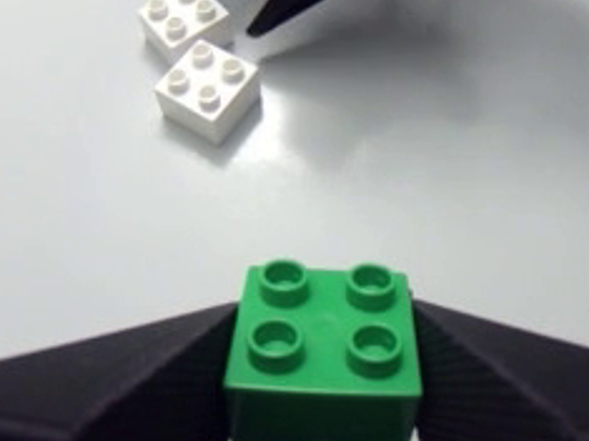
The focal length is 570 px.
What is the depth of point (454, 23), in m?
0.270
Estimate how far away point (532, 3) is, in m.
0.280
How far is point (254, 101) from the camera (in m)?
0.241
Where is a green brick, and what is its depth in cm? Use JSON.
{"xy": [322, 379], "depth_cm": 8.3}
